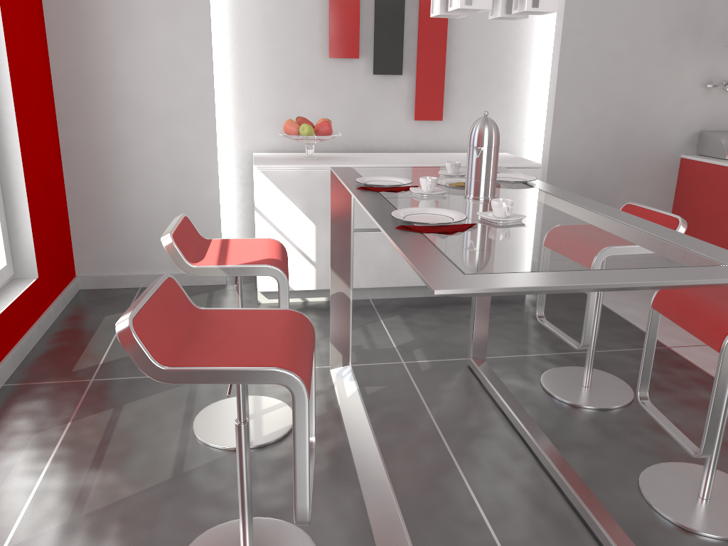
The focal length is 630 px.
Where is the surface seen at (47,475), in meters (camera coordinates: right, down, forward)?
(-1.13, 0.73, 2.26)

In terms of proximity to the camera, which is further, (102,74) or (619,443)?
(102,74)

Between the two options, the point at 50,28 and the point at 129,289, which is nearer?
the point at 50,28

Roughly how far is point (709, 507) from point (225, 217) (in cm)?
336

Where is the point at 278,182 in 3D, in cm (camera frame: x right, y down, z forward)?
(-51, -54, 374)

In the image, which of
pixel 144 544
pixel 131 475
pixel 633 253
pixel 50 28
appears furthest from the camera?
pixel 50 28

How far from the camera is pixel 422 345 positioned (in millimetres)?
3424

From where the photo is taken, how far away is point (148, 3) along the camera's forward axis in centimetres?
377

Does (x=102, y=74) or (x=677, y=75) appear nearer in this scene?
(x=102, y=74)

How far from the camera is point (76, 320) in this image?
367cm

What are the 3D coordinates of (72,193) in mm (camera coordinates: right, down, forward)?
(-1855, -509, 4016)

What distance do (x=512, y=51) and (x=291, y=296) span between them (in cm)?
231

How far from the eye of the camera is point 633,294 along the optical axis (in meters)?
4.30

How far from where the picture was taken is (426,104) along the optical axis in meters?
4.37

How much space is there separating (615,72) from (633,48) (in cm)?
19

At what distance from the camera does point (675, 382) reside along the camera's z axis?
3.05m

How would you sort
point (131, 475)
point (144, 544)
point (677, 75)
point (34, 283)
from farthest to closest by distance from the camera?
point (677, 75)
point (34, 283)
point (131, 475)
point (144, 544)

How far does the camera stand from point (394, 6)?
415 centimetres

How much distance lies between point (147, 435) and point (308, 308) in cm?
156

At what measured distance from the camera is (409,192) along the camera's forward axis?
2.22 meters

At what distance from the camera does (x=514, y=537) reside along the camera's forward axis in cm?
200

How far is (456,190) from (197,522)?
1.43 meters

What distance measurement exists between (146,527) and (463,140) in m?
3.41
